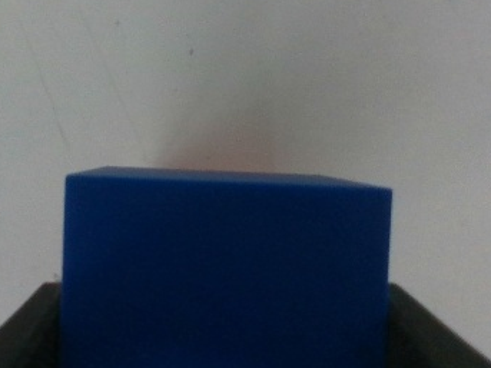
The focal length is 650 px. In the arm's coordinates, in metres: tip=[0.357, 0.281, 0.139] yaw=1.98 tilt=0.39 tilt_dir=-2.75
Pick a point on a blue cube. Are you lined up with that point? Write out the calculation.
Blue cube: at (226, 292)
Where the gripper would land: (206, 348)
Gap right in the image ≈ 0.003 m
Gap up in the image ≈ 0.012 m
Image right, in the arm's axes = (cos(yaw), sin(yaw)) = (cos(1.98), sin(1.98)) = (-0.398, 0.917)
Image up, in the arm's axes = (-sin(yaw), cos(yaw)) = (-0.917, -0.398)
Move = gap right · image right + gap up · image up = 0.003 · (-0.398, 0.917) + 0.012 · (-0.917, -0.398) = (-0.012, -0.002) m
Goal = tip + move = (0.357, 0.281) + (-0.012, -0.002) = (0.345, 0.279) m
Length of the move = √((-0.012)² + (-0.002)²) = 0.012 m
Lined up (within 0.02 m)? 0.012 < 0.02, so yes
